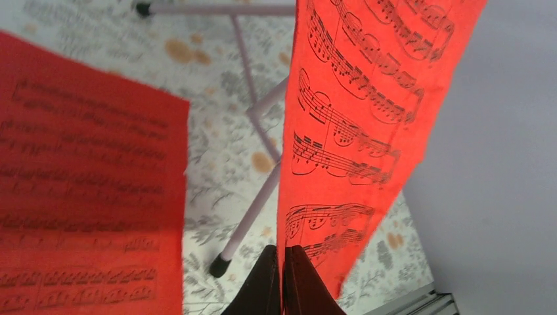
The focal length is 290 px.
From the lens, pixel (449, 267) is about 745 mm away.
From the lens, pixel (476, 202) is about 719 mm away.
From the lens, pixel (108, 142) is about 319 mm away.
